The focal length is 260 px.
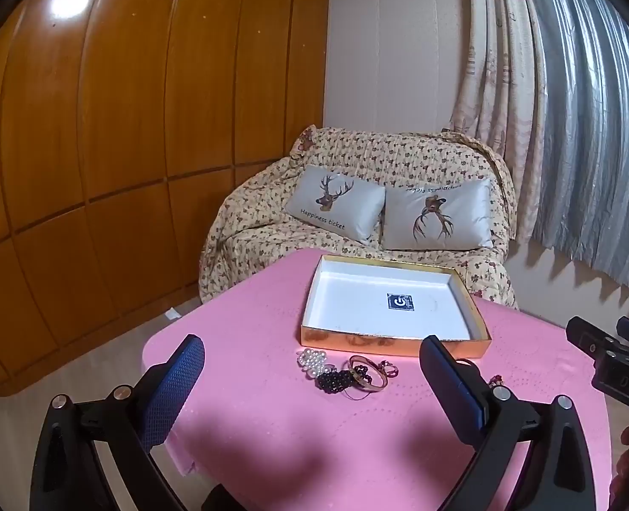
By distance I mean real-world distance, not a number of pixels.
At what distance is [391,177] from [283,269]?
35.46 inches

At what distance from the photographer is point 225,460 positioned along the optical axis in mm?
188

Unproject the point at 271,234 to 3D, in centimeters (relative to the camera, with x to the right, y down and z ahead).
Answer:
(-19.8, -9.7, 119.7)

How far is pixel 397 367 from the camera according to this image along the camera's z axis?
317 millimetres

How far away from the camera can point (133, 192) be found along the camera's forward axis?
34.40 inches

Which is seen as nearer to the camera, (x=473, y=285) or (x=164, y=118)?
(x=473, y=285)

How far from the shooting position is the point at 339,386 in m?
0.281

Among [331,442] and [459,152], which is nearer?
[331,442]

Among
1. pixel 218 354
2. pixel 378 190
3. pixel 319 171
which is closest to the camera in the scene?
pixel 218 354

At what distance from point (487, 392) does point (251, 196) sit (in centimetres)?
130.8

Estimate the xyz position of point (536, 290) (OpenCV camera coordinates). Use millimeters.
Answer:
(1289, 184, 1104)

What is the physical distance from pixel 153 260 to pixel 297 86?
1.272 m

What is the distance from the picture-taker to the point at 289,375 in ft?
0.986

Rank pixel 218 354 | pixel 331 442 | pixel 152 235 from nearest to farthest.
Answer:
pixel 331 442 → pixel 218 354 → pixel 152 235

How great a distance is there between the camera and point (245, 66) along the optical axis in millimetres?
1046

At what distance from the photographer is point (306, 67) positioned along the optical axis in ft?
4.409

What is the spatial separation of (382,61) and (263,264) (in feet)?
4.517

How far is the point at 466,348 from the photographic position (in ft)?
1.034

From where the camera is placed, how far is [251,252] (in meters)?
1.125

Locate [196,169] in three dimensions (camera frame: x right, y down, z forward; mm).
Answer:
(-544, -400, 1079)

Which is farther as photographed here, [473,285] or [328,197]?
[328,197]

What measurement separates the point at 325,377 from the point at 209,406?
14.4 centimetres

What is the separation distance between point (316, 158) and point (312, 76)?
59.8 centimetres
